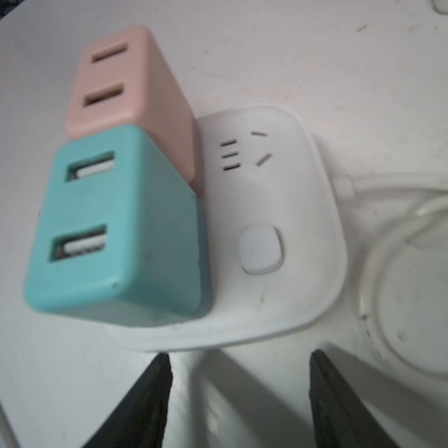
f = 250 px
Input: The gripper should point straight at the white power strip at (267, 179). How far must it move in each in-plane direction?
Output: right by 1.3 cm, up by 5.4 cm
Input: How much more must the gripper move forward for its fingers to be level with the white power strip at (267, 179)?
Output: 4.0 cm
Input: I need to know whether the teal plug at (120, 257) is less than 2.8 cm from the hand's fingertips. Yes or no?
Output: no
